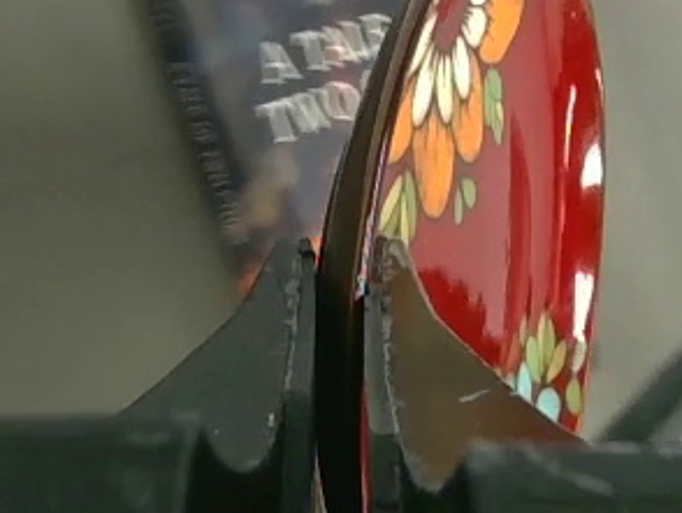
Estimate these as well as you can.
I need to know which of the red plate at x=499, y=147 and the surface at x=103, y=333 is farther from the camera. The surface at x=103, y=333, I'd say.
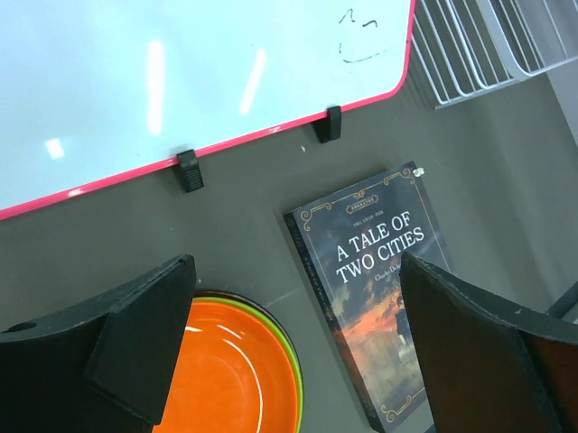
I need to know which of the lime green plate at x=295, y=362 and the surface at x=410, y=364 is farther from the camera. The surface at x=410, y=364, I'd say.
